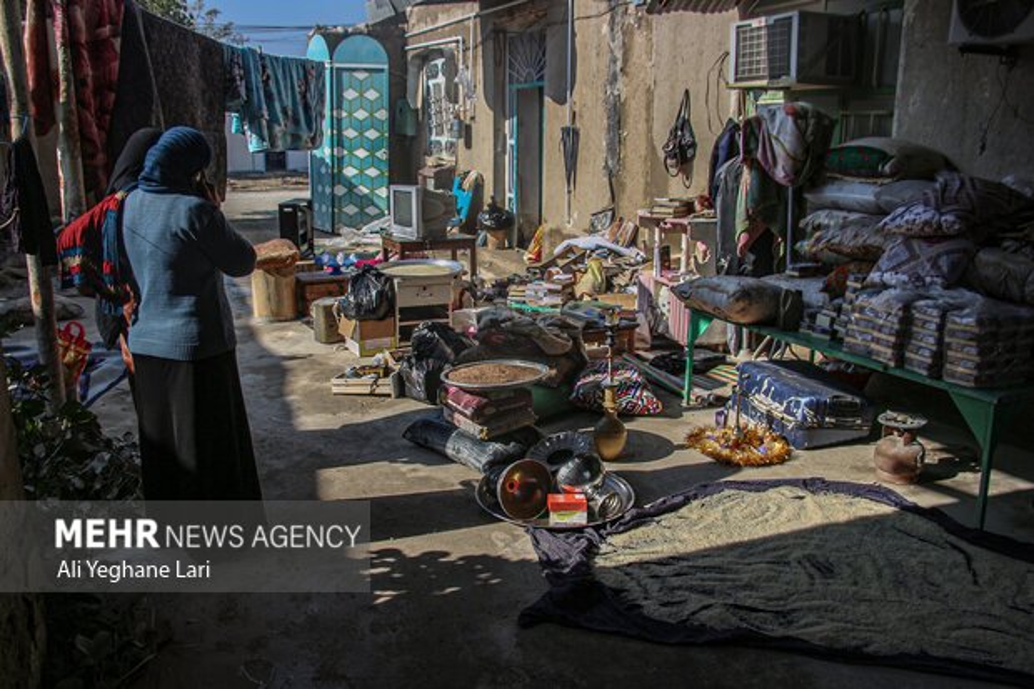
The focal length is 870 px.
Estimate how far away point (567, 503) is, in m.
4.53
